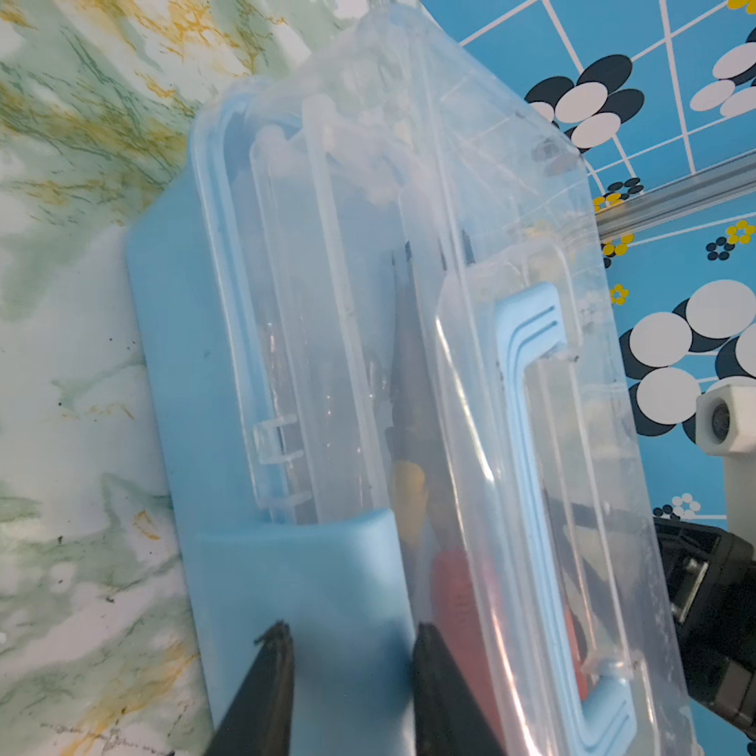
How far forward, along the gripper's axis, is the light-blue plastic latch located at 536,319 from the tips of the jaws? In cm, please.
=> About 6.5 centimeters
Find the gripper displacement, left-right and up-down in the camera view, that aligns it with the light-blue plastic latch located at 536,319. In cm, please.
=> 5.4 centimeters right, 4.3 centimeters up
